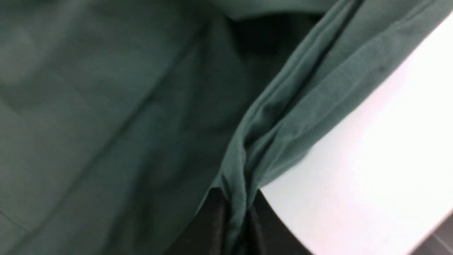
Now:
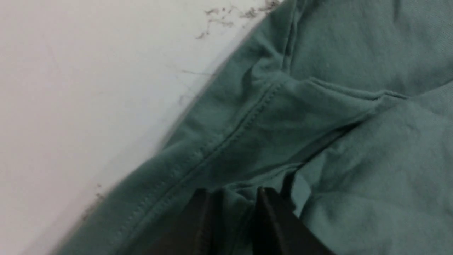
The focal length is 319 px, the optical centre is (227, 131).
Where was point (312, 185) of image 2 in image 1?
out of view
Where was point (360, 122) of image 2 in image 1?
out of view
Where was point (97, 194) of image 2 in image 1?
out of view
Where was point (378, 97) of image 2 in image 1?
out of view
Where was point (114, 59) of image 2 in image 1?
out of view
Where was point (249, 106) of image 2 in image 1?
out of view
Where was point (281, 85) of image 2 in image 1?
out of view
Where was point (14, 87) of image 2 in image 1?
out of view
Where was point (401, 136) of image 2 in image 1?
out of view
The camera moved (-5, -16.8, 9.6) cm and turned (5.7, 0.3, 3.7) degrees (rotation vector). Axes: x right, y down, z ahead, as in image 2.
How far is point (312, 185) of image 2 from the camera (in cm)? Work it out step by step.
Match in image 1: out of view, so can't triangulate
Estimated depth ≈ 14.5 cm
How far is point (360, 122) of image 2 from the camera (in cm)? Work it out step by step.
Match in image 1: out of view, so can't triangulate
Estimated depth ≈ 14.9 cm
